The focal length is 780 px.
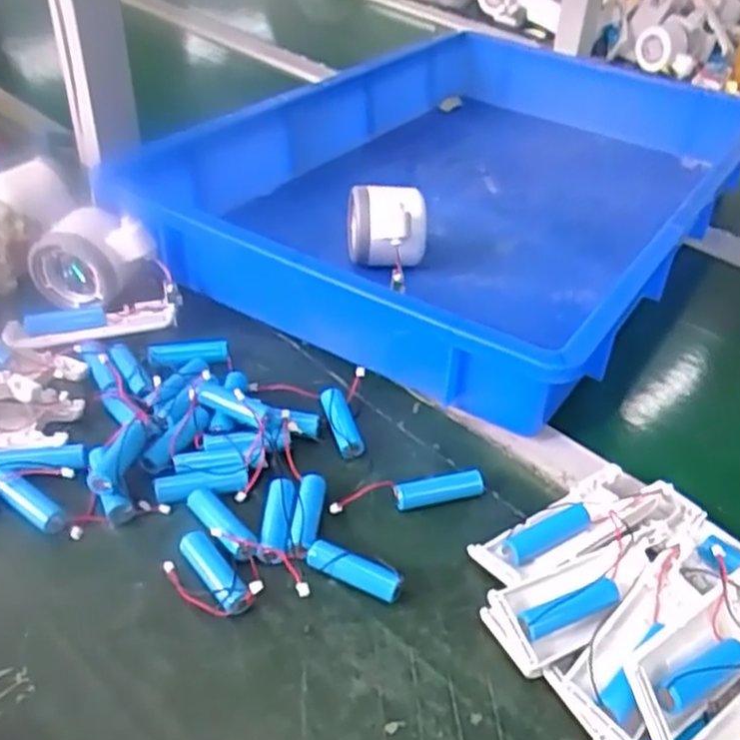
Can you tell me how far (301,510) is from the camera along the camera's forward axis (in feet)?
1.354

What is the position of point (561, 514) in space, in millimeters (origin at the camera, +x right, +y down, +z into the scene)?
(101, 76, 402)

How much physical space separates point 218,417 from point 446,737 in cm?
22.0

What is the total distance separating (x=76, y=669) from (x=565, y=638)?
220 mm

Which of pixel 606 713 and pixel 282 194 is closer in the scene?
pixel 606 713

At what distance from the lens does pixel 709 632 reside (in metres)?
0.336

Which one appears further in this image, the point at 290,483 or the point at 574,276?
the point at 574,276

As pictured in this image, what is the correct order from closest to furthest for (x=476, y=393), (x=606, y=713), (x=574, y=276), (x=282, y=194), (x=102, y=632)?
(x=606, y=713), (x=102, y=632), (x=476, y=393), (x=574, y=276), (x=282, y=194)

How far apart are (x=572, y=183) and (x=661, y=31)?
44.3cm

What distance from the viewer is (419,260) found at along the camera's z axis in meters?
0.609

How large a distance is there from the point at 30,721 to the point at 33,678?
0.020 metres

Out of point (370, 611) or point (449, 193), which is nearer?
point (370, 611)

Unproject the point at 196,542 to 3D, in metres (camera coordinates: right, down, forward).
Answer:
(-0.086, 0.087, 0.394)

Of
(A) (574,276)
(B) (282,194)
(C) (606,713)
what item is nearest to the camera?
(C) (606,713)

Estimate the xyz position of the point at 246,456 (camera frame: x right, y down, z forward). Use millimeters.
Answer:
(-68, 49, 438)

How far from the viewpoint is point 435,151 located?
819 millimetres

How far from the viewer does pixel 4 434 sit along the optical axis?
0.453m

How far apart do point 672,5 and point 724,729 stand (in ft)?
3.513

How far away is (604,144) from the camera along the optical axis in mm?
814

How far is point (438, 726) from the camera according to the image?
0.332 metres

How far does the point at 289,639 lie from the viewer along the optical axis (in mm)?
365

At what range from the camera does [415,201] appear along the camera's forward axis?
1.891ft

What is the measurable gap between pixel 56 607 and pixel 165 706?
77 mm
